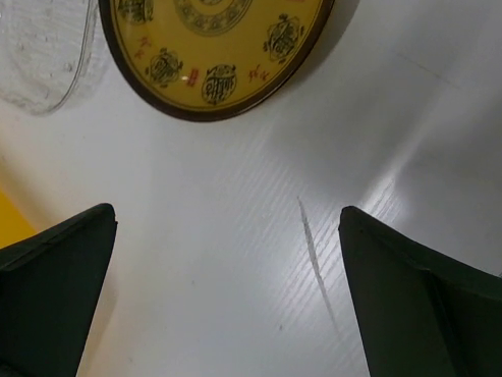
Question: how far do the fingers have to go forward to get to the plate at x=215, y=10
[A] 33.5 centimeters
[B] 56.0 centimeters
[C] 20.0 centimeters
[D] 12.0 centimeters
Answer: D

